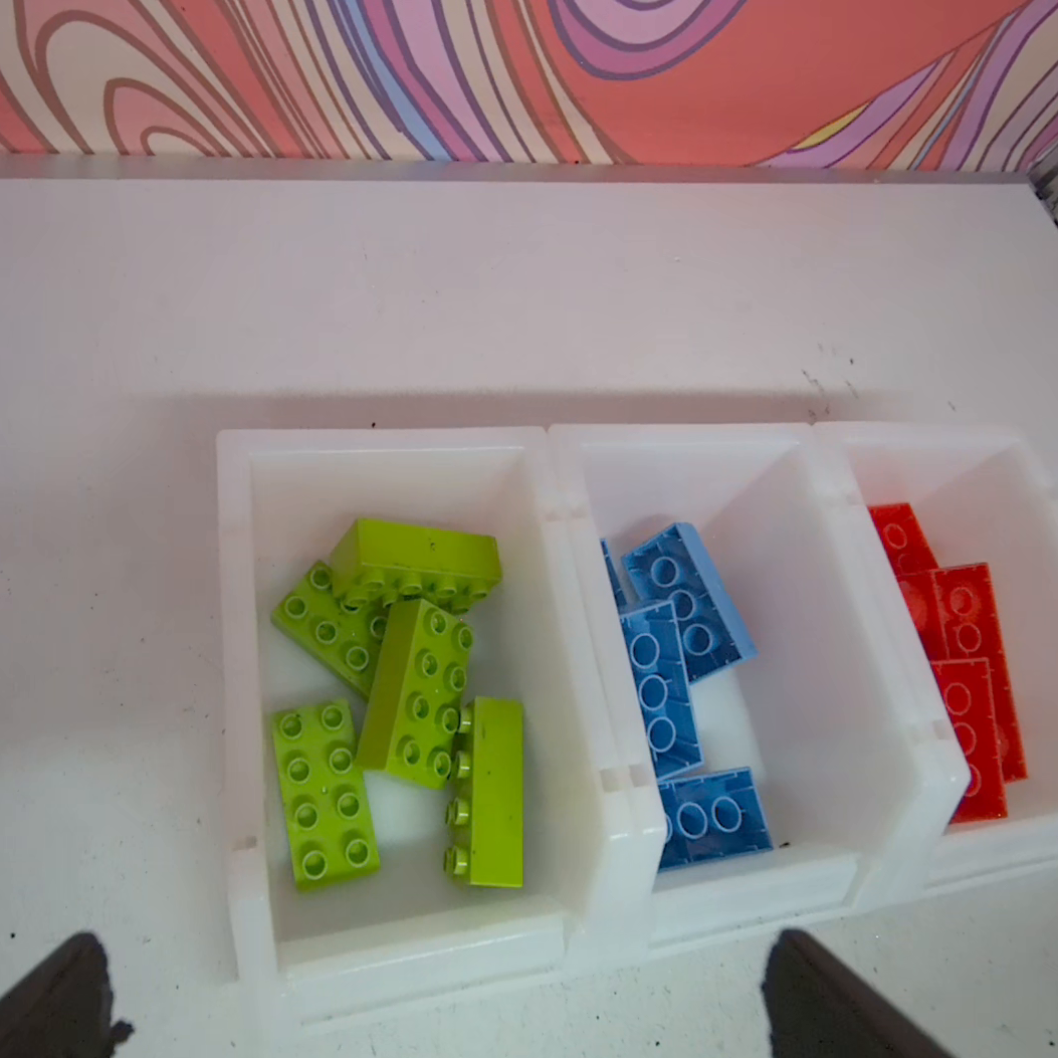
Q: will need to grip the lime green lego at (321, 781), how wide is it
Round it. Spell it out.
A: Three centimetres.
Q: Please determine how far apart the small blue brick at (668, 567) and the small red studded plastic brick at (964, 675) are. Round it. Spell it out.
A: Thirteen centimetres.
